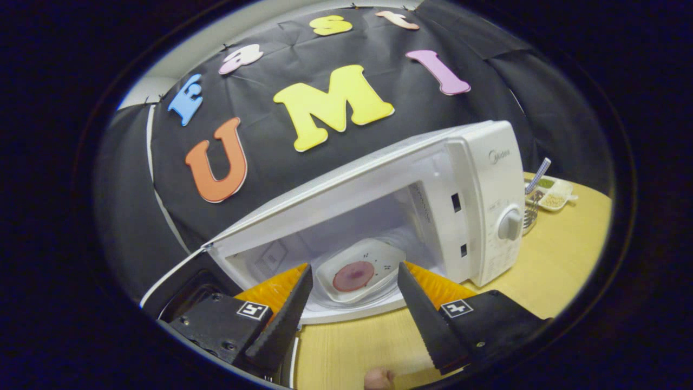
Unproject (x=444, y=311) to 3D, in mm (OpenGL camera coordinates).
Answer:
(49, -64, -59)

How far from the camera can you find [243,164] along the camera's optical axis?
17.55 inches

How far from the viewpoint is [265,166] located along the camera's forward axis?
44.6 cm

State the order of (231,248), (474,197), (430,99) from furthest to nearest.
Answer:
(430,99), (231,248), (474,197)

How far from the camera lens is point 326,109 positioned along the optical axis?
16.32 inches

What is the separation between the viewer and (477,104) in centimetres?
37.5

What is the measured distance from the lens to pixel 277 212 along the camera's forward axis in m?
0.158

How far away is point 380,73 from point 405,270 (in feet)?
1.811

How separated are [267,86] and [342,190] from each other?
0.538 metres

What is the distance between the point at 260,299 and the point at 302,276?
0.148ft

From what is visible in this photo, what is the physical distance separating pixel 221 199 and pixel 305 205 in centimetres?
47.9

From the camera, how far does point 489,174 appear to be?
11.8 centimetres

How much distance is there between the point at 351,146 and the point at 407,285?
0.394 m

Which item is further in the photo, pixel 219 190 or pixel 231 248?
pixel 219 190

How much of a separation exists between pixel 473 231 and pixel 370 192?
13.8 cm

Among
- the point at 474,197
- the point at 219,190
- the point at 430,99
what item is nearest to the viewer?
the point at 474,197

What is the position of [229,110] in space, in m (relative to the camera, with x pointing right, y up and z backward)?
(-0.399, 0.339, -0.413)

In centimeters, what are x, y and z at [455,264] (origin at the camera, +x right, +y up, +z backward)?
(15.0, -10.3, -19.0)

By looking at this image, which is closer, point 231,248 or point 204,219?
point 231,248

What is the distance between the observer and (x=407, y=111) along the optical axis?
15.69 inches

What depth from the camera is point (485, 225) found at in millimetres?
142

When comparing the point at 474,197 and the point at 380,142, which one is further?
the point at 380,142

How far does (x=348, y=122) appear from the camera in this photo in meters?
0.420
